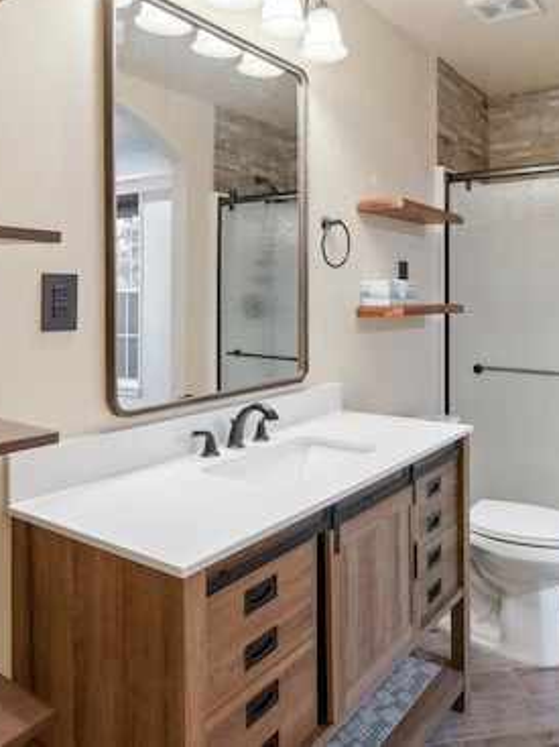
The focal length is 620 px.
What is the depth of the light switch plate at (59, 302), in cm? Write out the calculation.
Edges: (59, 273), (59, 331)
Physical span ≈ 12.4 cm
Apparent span = 331 - 273 = 58 px
Depth = focal length × physical span / apparent span = 620 × 12.4 / 58 = 132.6 cm
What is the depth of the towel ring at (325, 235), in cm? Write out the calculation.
Edges: (335, 217), (335, 269)
Physical span ≈ 18.3 cm
Apparent span = 269 - 217 = 52 px
Depth = focal length × physical span / apparent span = 620 × 18.3 / 52 = 218.2 cm
